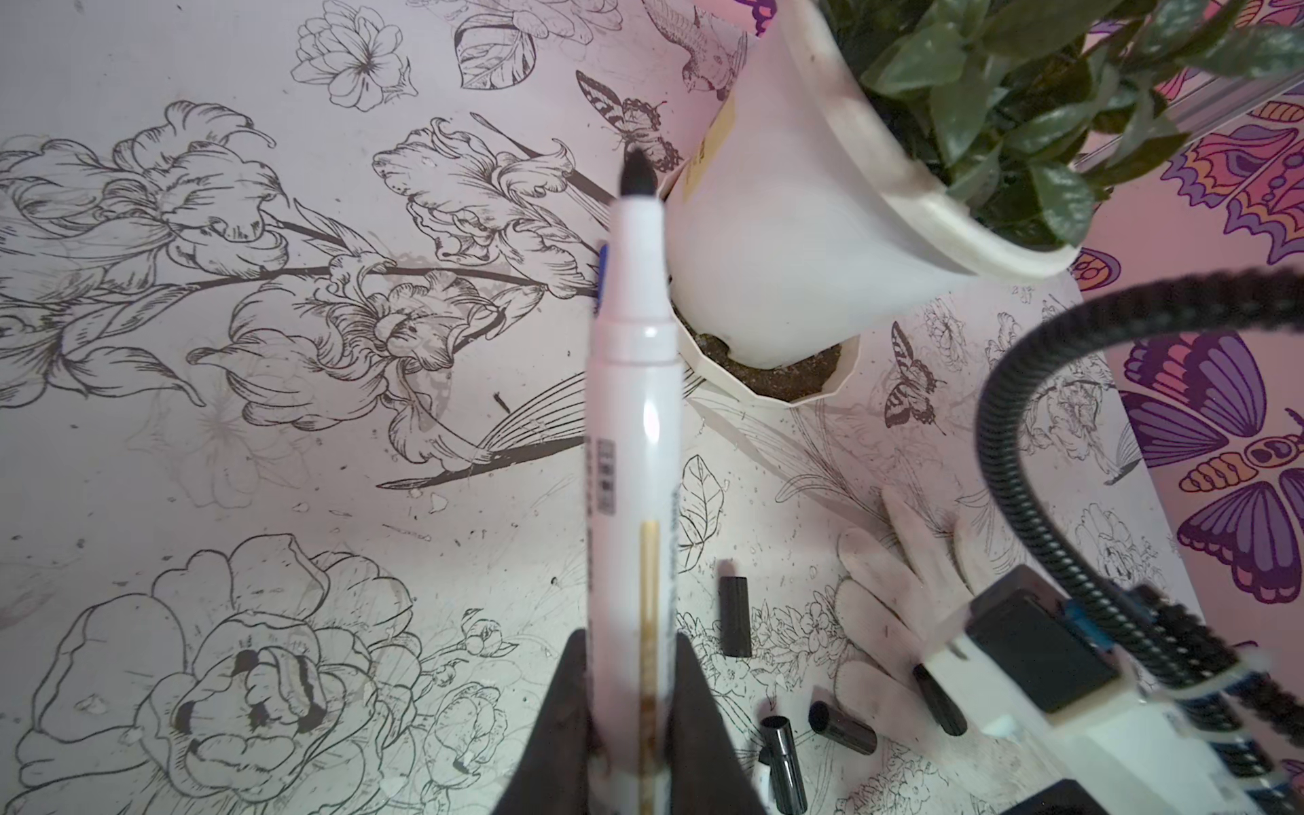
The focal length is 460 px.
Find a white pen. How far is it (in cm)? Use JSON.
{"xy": [618, 437], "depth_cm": 5.8}
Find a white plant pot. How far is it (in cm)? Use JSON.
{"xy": [817, 233], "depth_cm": 18.0}
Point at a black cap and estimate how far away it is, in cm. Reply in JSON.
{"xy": [835, 725], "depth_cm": 22.9}
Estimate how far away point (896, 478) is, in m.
0.313
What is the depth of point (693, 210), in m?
0.233
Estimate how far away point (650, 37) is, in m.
0.341
